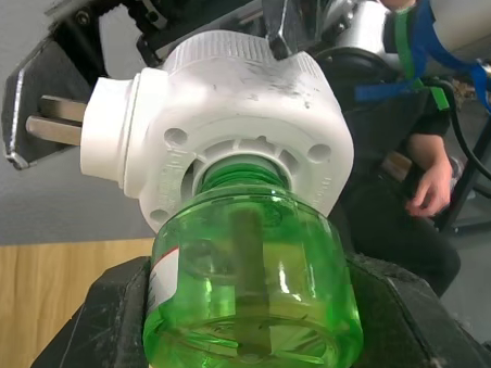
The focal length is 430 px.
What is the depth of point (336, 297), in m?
0.076
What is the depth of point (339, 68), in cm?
29.5
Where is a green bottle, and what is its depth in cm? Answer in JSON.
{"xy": [252, 314], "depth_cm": 7.0}
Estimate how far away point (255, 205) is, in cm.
8.3
